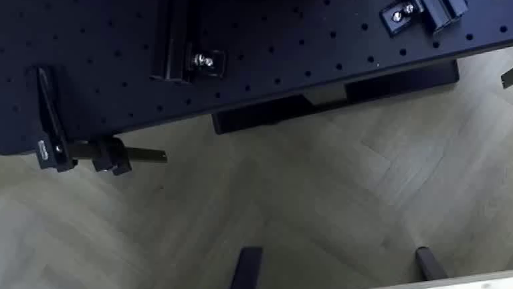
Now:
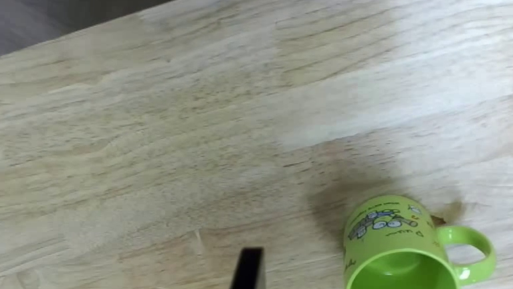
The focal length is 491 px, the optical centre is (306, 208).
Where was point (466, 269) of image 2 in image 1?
out of view
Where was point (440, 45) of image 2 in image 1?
out of view
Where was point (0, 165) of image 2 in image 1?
out of view
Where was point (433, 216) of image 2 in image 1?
out of view
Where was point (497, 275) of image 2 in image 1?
out of view
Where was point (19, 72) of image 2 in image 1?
out of view
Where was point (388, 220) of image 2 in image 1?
out of view
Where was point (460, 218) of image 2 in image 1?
out of view
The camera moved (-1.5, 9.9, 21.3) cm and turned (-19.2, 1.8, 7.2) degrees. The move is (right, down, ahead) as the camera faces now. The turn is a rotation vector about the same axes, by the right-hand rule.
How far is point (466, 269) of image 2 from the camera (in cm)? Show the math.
Match in image 1: out of view, so can't triangulate
Estimated depth ≈ 39.8 cm
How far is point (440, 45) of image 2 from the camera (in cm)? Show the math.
Match in image 1: out of view, so can't triangulate
Estimated depth ≈ 37.7 cm
